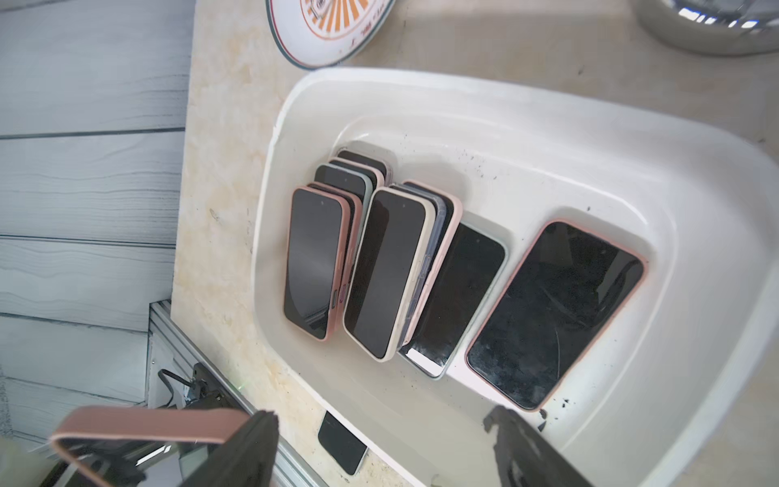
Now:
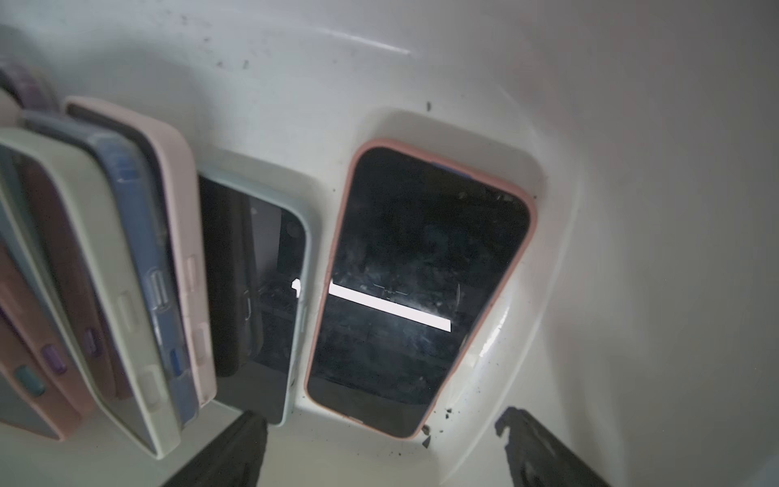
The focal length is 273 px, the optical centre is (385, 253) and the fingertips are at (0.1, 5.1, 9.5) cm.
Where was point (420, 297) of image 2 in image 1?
[566, 304]
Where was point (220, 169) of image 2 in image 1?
[465, 219]
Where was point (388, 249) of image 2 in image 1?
[553, 273]
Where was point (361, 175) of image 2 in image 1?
[545, 233]
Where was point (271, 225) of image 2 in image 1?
[486, 248]
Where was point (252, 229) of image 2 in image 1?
[474, 249]
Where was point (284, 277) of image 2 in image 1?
[482, 276]
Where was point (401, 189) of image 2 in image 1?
[566, 243]
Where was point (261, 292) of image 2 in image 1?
[462, 284]
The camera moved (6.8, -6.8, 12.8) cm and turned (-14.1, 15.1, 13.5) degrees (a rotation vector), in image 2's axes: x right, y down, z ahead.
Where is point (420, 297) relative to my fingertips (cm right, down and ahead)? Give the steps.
Same point in image 1: (566, 304)
Lens distortion: small
With the camera's turn undone = (566, 304) rotated by (14.1, -15.1, -13.5) degrees = (475, 204)
Disparity in y = 204 − 297 = -93 px
Pixels from centre = 204 − 253 = -49 px
Depth = (focal length × move down − pixels from centre × move ahead) ÷ disparity = (273 × (-6.8) − (-49) × 12.8) ÷ (-93) = (-1856.4 − (-627.2)) ÷ (-93) = -1229.2 ÷ (-93) = 13.2 cm
Right of the camera = (x − centre x) × depth ÷ focal length = (420 − 385) × 13.2 ÷ 273 = 1.7 cm
Down from the camera = (y − centre y) × depth ÷ focal length = (297 − 253) × 13.2 ÷ 273 = 2.1 cm
From the fingertips = (right, down, depth) − fingertips = (1.7, 2.1, 13.2) − (0.1, 5.1, 9.5) = (1.6, -3.0, 3.7) cm
Between the fingers? no
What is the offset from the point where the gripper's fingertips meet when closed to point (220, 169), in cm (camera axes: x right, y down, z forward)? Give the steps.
Same point in image 1: (465, 219)
Lens distortion: small
With the camera's turn undone = (465, 219) rotated by (14.1, -15.1, -13.5) degrees = (376, 140)
Disparity in x = 376 − 220 = 156 px
Pixels from centre = 376 − 385 = -9 px
Depth = (focal length × move right − pixels from centre × move ahead) ÷ disparity = (273 × 6.8 − (-9) × 12.8) ÷ 156 = (1856.4 − (-115.2)) ÷ 156 = 1971.6 ÷ 156 = 12.6 cm
Right of the camera ≈ -7.5 cm
Down from the camera ≈ -3.7 cm
From the fingertips = (right, down, depth) − fingertips = (-7.5, -3.7, 12.6) − (0.1, 5.1, 9.5) = (-7.6, -8.8, 3.1) cm
Between the fingers? no
